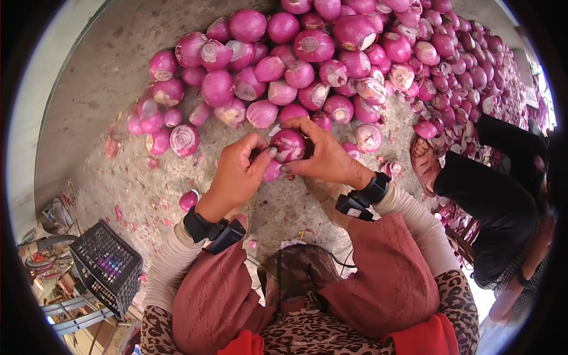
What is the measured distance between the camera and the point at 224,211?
0.24 meters

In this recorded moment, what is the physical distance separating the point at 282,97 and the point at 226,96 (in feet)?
0.41

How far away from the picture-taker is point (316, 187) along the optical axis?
0.47 m

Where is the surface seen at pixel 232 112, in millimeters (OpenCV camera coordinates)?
(-126, -144, 406)

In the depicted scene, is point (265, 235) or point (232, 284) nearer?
point (232, 284)

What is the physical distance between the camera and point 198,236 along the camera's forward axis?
0.22m

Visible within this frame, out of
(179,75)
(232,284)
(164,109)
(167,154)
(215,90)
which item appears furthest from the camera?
(167,154)

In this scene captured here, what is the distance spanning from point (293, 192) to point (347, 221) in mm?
183

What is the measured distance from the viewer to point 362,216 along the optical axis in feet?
0.96

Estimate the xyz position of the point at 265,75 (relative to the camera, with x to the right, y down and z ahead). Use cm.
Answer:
(-4.4, -21.8, 36.2)

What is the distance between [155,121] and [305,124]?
1.248 feet

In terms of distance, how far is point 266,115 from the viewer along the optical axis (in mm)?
423

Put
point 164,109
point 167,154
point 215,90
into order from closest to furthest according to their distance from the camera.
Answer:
point 215,90
point 164,109
point 167,154

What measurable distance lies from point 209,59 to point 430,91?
2.004 ft

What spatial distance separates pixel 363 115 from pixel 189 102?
47.6cm

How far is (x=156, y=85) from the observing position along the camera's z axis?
337 mm

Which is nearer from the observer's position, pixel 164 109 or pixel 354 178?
pixel 354 178

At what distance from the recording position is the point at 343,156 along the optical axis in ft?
0.86

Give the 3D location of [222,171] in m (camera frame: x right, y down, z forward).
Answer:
(-0.086, -0.002, 0.237)

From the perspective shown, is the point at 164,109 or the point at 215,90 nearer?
the point at 215,90

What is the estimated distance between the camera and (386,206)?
0.864ft

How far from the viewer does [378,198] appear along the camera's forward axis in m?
0.27

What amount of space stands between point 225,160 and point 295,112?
0.23 metres
